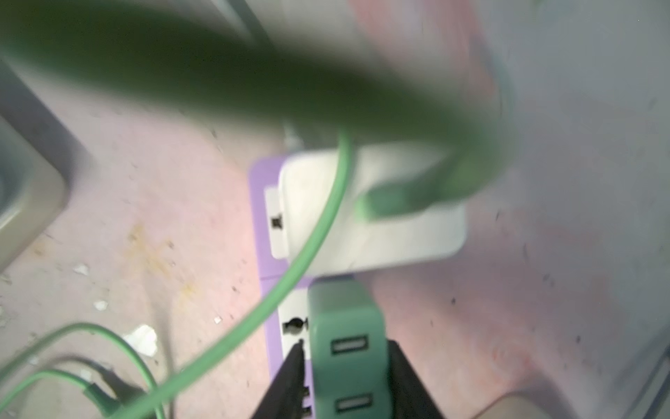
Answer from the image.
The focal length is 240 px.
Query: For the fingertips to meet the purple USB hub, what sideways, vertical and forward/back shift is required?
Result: The move is 1.9 inches left, 1.7 inches up and 3.3 inches forward.
